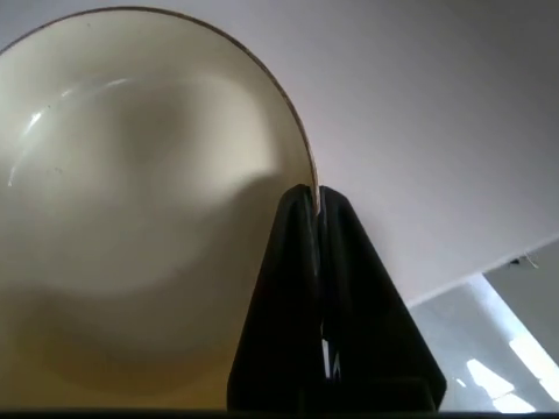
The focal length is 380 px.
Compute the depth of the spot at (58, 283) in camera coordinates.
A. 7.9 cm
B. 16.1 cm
B
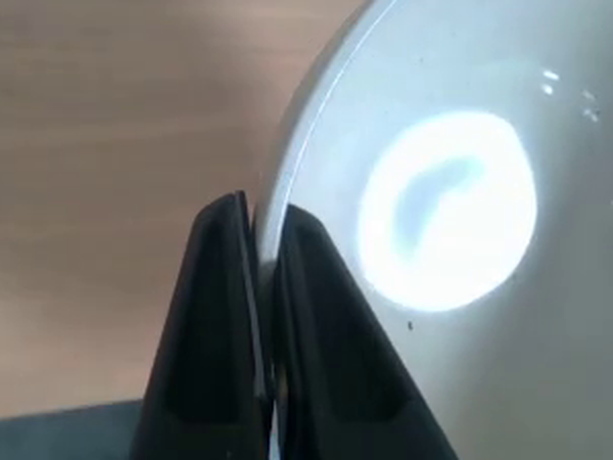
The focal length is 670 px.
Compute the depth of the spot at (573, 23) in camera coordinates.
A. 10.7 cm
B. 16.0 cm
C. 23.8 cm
B
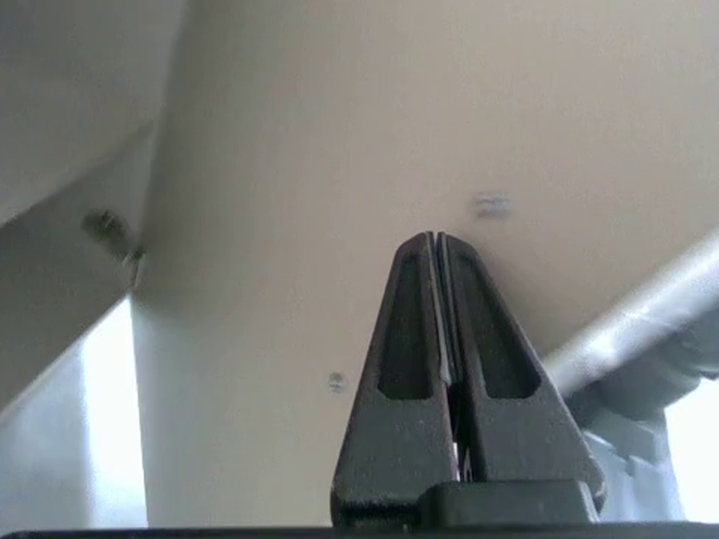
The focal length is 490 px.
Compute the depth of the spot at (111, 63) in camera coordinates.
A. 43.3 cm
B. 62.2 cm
A
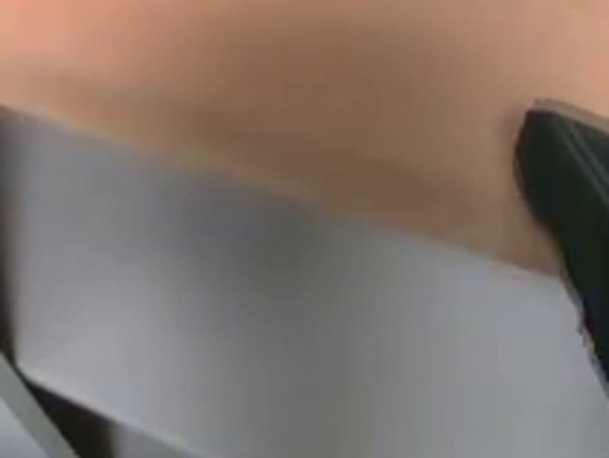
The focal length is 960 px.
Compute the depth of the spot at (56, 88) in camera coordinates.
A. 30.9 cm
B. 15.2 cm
B
